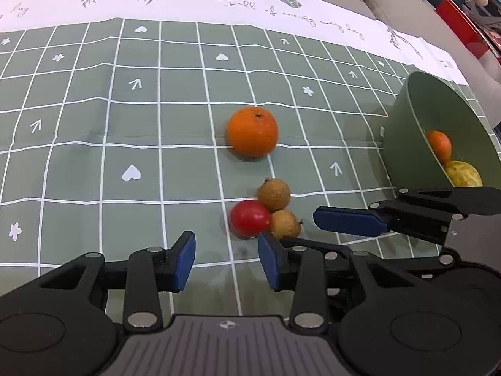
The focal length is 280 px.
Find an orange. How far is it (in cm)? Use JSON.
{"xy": [251, 131], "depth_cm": 22.7}
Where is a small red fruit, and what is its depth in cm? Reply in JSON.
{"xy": [249, 217], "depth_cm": 19.9}
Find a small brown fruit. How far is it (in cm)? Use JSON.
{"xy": [275, 192], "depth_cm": 21.0}
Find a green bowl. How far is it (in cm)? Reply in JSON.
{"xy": [427, 103], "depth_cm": 30.3}
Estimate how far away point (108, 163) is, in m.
0.21
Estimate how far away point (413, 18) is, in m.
0.62
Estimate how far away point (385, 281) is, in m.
0.08
